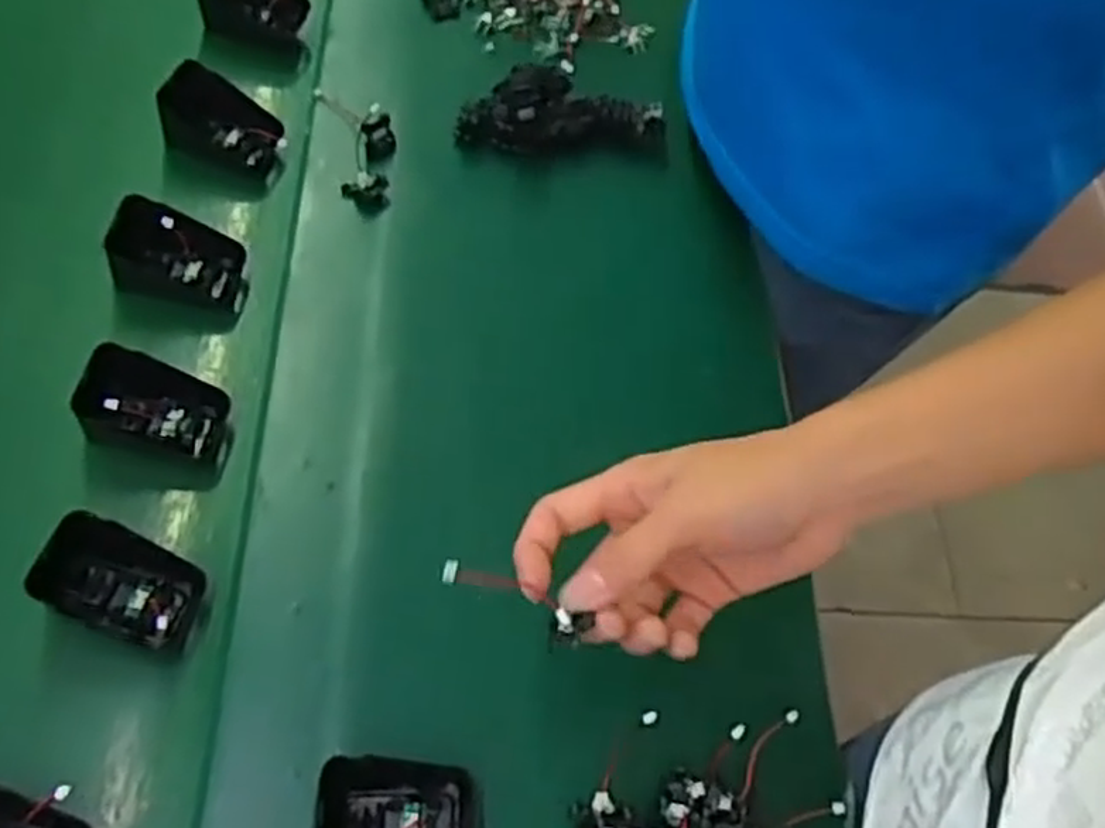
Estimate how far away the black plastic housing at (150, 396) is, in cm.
48.9
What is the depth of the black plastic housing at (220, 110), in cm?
59.5
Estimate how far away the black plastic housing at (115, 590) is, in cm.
44.5
